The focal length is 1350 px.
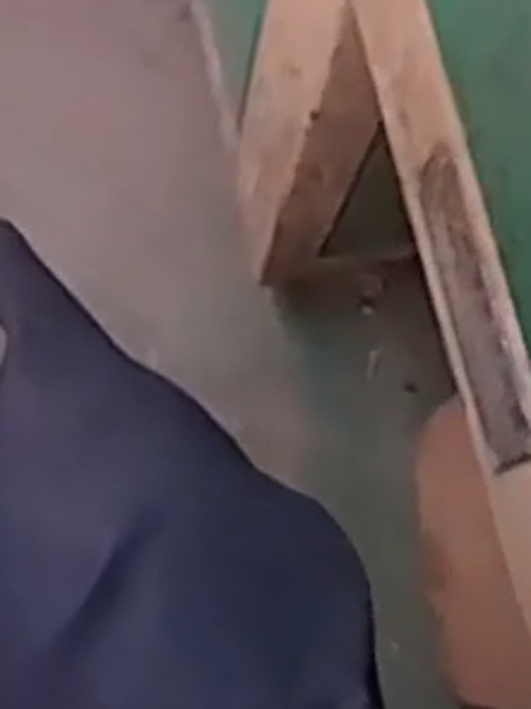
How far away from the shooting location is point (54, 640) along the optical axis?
46.7 cm

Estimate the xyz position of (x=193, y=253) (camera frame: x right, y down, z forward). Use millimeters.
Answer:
(-65, -90, 1202)

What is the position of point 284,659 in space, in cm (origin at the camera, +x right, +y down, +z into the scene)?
(0.6, 10.7, 48.5)

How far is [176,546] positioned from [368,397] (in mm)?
777

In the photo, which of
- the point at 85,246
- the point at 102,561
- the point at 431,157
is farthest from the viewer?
the point at 85,246

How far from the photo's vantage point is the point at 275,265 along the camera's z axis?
1070mm

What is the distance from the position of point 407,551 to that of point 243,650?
0.778m

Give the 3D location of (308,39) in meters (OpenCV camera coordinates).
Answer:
(0.023, -0.170, 0.727)

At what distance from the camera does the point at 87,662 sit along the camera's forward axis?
466mm

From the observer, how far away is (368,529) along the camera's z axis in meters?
1.256

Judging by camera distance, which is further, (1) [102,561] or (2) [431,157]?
(2) [431,157]

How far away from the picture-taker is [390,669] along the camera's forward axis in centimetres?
125.1

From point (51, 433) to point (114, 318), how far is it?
2.410 feet

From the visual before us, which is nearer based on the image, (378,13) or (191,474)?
(191,474)

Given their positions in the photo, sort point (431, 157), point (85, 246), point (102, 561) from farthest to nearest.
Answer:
point (85, 246) > point (431, 157) > point (102, 561)

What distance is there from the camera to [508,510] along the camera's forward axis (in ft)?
1.853

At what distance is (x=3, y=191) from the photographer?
47.95 inches

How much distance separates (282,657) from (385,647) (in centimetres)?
78.9

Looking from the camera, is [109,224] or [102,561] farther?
[109,224]

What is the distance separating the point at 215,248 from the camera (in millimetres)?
1208

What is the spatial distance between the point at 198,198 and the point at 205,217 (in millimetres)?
19

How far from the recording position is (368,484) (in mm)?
1251

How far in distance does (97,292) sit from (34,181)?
11.9cm
